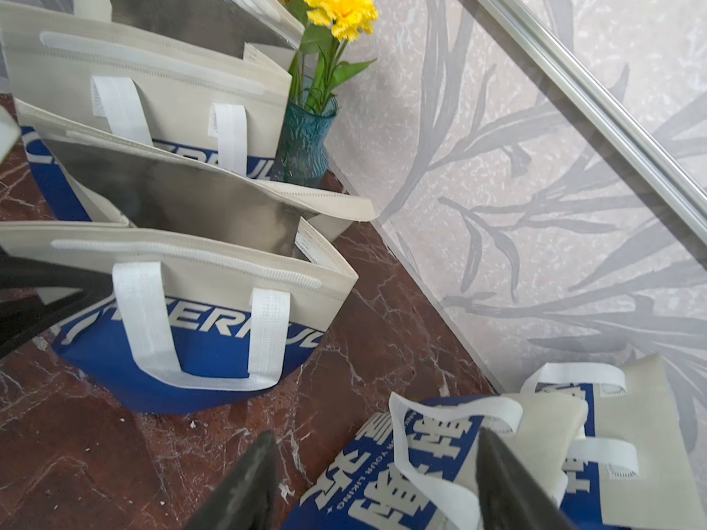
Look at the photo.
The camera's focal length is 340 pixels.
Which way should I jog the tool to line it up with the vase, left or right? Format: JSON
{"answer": "left"}

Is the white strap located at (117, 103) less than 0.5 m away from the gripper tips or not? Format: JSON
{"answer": true}

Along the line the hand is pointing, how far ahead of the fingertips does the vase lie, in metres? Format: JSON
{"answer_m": 0.427}

